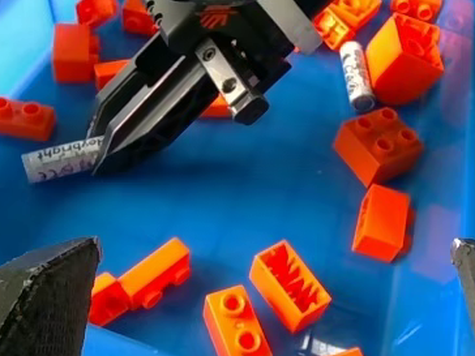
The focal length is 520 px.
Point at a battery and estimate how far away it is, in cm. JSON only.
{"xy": [72, 158], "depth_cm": 22.2}
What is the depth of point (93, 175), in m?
0.231
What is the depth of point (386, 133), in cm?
24.5
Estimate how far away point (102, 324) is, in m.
0.188
